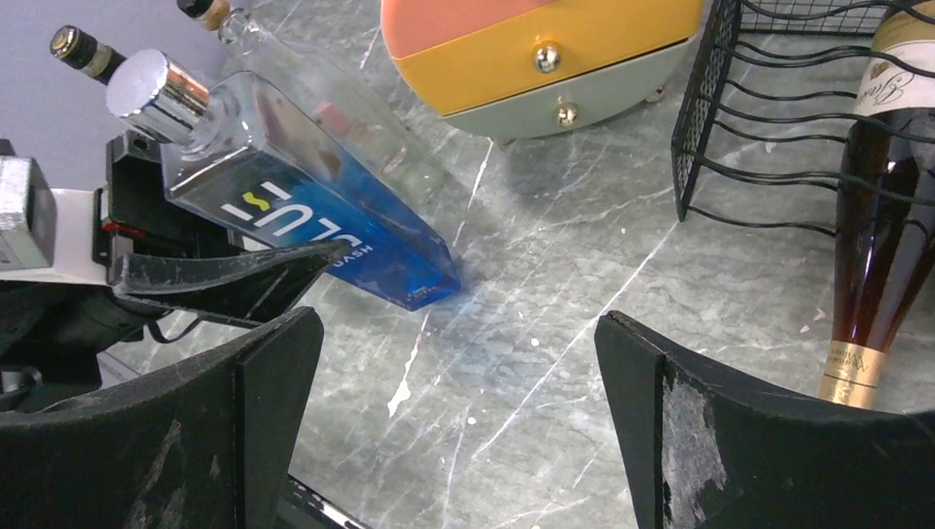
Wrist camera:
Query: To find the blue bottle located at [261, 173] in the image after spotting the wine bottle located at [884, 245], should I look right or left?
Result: left
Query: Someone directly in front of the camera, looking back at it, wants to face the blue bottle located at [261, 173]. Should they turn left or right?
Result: right
